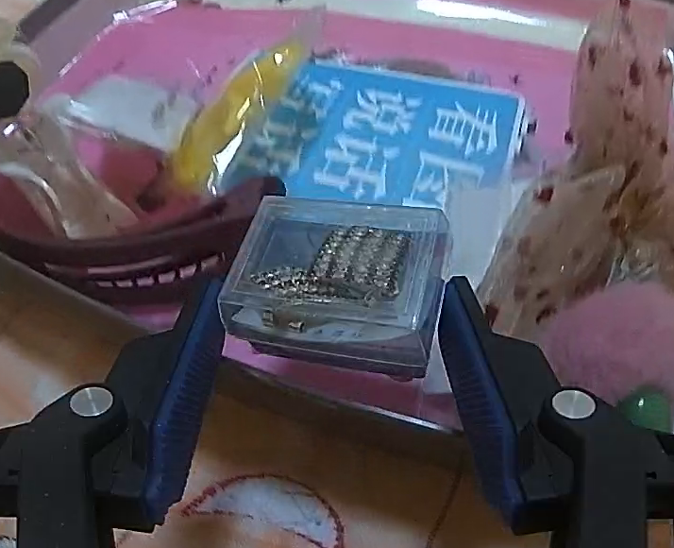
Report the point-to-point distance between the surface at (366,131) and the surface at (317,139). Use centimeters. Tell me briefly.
Looks like 1.8 centimetres.
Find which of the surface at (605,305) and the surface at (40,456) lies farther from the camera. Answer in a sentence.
The surface at (605,305) sits farther back.
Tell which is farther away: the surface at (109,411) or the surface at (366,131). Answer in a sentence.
The surface at (366,131) is the more distant one.
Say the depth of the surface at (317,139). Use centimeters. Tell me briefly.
Estimated at 21.0 centimetres.
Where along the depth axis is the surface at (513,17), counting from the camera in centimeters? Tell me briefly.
Roughly 24.8 centimetres.
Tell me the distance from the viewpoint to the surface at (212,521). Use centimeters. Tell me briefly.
Maybe 14.1 centimetres.
